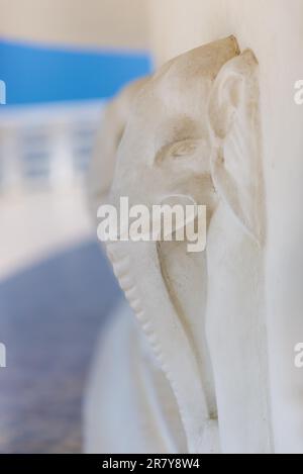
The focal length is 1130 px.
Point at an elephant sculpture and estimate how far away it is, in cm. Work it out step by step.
Location: (209, 282)
Edges: (197, 49), (197, 452)
Size in the image = 452 − 49 = 403 px
Physical size ≈ 58.0 cm
Distance = focal length × physical size / size in the image = 1130 × 58.0 / 403 = 162.6 cm
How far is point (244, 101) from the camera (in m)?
1.50
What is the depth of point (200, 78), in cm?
155.6
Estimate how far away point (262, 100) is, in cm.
149.3
